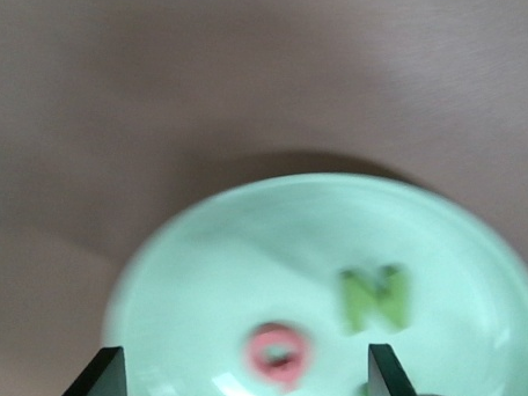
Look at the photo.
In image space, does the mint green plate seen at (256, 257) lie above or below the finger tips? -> Above.
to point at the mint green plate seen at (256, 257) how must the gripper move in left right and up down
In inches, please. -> 0.1 in right and 0.9 in up.
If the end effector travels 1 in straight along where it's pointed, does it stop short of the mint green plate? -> Yes.
